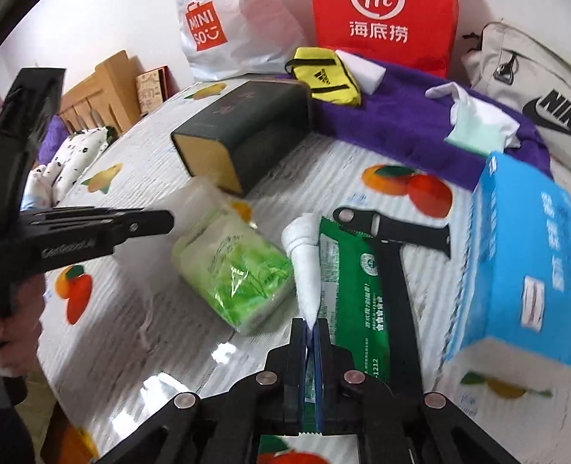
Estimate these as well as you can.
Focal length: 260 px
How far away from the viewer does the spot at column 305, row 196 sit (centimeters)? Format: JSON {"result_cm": 21.6}
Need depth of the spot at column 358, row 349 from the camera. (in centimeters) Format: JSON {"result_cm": 12.7}
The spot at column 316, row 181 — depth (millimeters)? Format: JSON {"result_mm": 225}
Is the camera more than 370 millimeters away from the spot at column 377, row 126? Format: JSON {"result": false}
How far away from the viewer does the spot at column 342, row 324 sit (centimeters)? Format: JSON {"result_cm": 13.4}
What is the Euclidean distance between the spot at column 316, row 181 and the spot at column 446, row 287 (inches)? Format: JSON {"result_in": 5.4}
